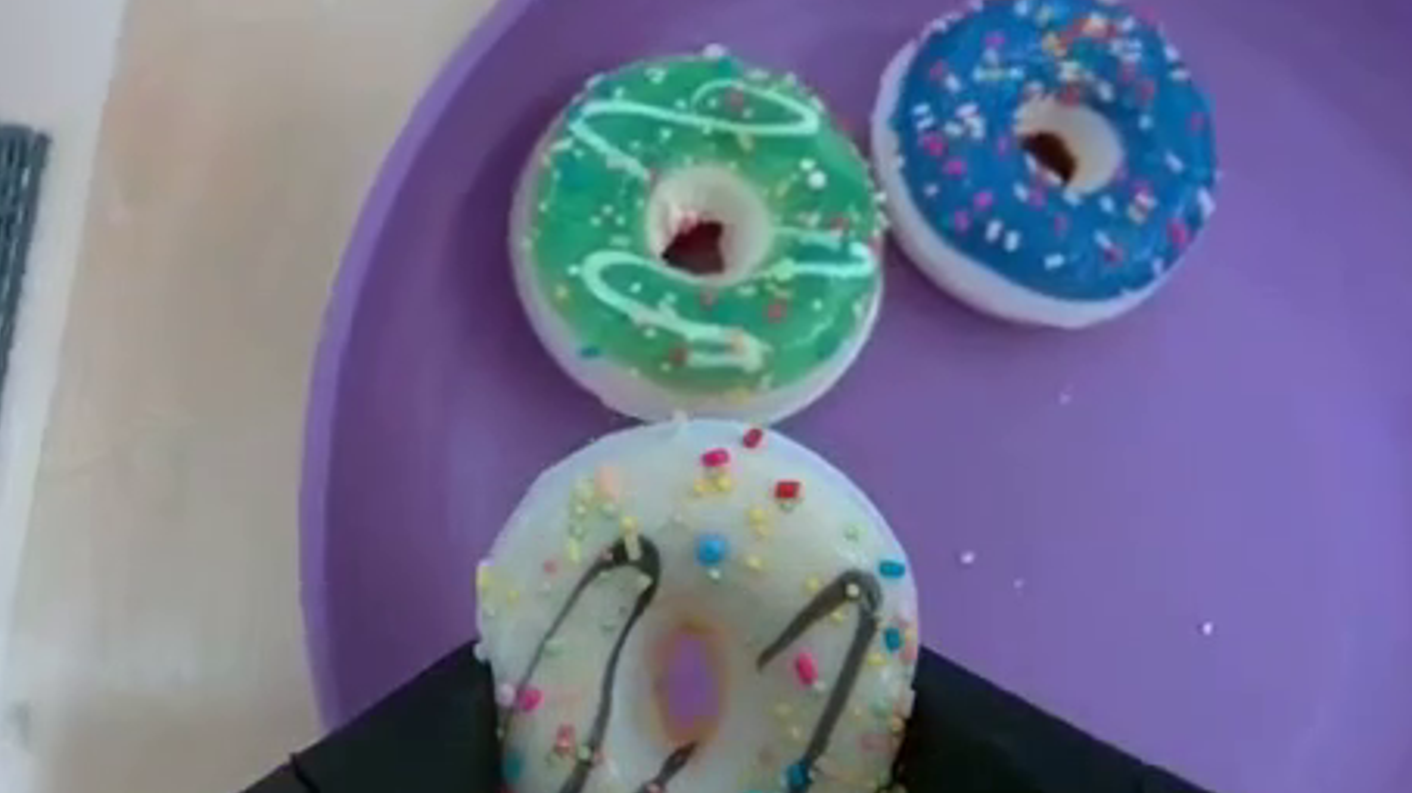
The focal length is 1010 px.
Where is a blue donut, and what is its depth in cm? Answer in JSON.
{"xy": [1040, 129], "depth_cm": 13.8}
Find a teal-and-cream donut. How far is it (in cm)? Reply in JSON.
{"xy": [695, 219], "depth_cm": 13.2}
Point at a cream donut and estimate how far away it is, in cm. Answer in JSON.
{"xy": [695, 545], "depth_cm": 9.0}
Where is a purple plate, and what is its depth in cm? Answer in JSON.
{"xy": [1233, 499], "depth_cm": 14.3}
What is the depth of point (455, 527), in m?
0.126
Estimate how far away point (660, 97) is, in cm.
12.7
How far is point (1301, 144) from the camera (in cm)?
14.3
